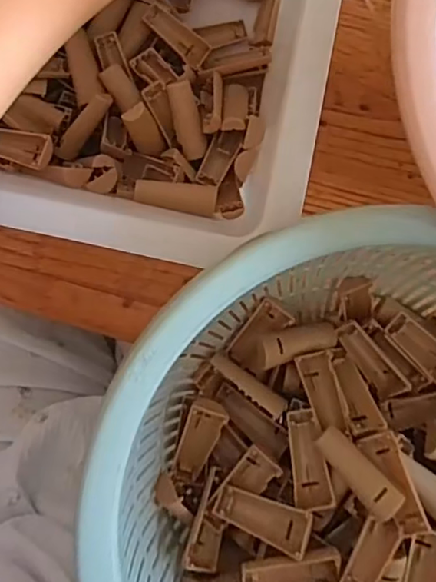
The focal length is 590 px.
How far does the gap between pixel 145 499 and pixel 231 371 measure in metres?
0.08

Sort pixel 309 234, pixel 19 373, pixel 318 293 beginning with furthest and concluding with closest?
pixel 19 373
pixel 318 293
pixel 309 234

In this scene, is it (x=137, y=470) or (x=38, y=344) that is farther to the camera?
(x=38, y=344)

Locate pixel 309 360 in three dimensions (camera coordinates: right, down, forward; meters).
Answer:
(0.053, 0.037, 0.365)

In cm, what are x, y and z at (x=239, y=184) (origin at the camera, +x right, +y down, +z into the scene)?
(1.3, -6.9, 37.0)

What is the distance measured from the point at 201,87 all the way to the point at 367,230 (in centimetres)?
17.1

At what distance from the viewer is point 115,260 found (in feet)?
1.38

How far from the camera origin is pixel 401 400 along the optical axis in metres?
0.38

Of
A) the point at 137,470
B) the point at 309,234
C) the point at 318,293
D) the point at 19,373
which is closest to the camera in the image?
the point at 309,234

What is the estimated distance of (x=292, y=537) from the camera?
345 millimetres

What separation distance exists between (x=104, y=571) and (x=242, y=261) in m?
0.15

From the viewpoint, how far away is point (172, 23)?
1.210ft

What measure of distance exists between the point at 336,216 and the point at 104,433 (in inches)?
5.50

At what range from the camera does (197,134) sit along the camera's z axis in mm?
361

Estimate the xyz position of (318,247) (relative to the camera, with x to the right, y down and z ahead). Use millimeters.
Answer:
(46, -22, 274)

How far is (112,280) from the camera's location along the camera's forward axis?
42.2cm

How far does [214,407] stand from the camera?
354mm

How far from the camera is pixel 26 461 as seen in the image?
42.3cm

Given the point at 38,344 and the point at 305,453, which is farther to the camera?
the point at 38,344

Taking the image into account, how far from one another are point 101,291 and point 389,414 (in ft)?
0.67

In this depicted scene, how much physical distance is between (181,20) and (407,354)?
0.854 feet

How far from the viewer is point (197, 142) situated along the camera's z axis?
36.2 centimetres
